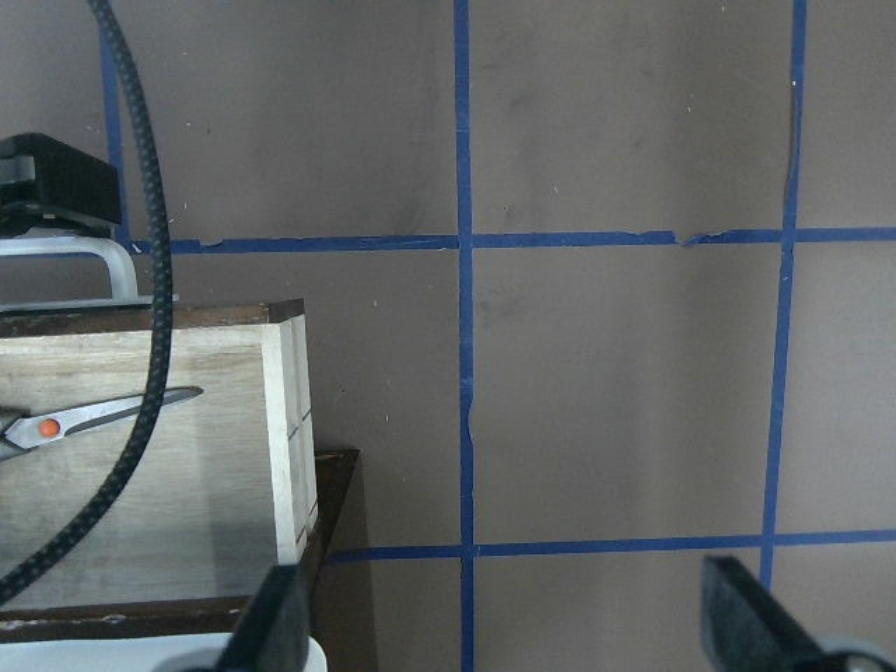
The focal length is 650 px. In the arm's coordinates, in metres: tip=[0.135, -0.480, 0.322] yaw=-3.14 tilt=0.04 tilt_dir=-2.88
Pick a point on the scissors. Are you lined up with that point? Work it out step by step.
Scissors: at (25, 433)
Spot straight below the gripper: (454, 374)
Offset right in the image ≈ -0.238 m
Offset up in the image ≈ -0.007 m
Image right, in the arm's axes = (cos(yaw), sin(yaw)) = (cos(-3.14), sin(-3.14)) = (-1.000, -0.002)
Image up, in the arm's axes = (-sin(yaw), cos(yaw)) = (0.002, -1.000)
Move = offset right * image right + offset up * image up = -0.238 * (-1.000, -0.002) + (-0.007) * (0.002, -1.000) = (0.238, 0.007) m
Goal = tip + move = (0.135, -0.480) + (0.238, 0.007) = (0.373, -0.473) m
Distance to move = sqrt(0.238^2 + 0.007^2) = 0.238 m
Lined up (within 0.02 m)? 0.238 >= 0.02, so no
